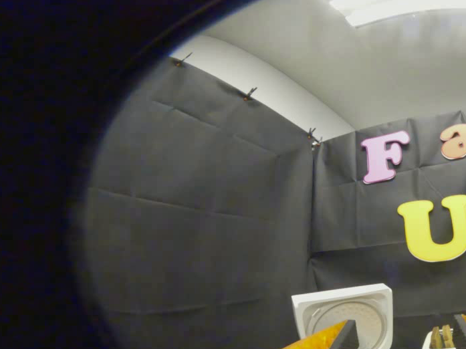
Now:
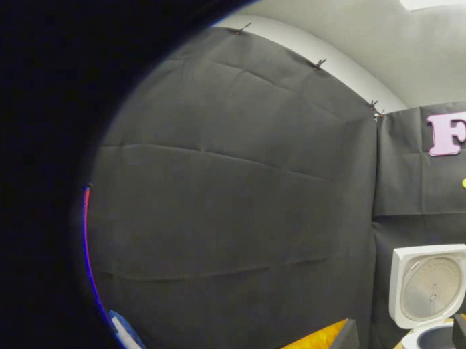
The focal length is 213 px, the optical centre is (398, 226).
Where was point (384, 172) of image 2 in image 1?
[320, 204]
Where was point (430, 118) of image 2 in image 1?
[364, 142]
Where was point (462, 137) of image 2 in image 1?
[397, 159]
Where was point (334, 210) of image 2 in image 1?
[266, 249]
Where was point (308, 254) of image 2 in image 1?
[242, 296]
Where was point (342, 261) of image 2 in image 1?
[281, 301]
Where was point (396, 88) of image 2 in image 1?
[342, 111]
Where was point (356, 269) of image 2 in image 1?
hidden
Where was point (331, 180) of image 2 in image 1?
[261, 217]
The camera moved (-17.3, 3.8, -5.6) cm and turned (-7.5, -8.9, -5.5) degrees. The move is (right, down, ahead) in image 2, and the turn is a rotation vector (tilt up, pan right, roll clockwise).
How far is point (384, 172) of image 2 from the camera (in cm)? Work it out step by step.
Same point in image 1: (320, 204)
Lens distortion: too large to triangulate
Depth by eye ~ 134.9 cm
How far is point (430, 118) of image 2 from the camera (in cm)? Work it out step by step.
Same point in image 1: (364, 142)
Lens distortion: too large to triangulate
Depth by eye ~ 126.2 cm
